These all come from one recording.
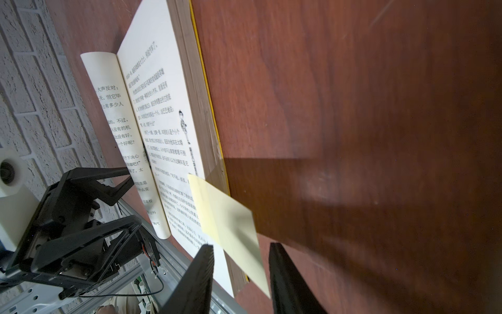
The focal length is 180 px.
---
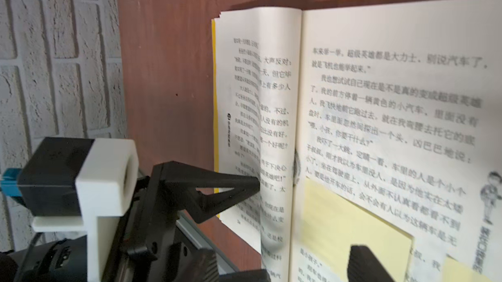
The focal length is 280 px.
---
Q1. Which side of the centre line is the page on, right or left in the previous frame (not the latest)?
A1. Left.

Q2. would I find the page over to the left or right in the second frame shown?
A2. Right.

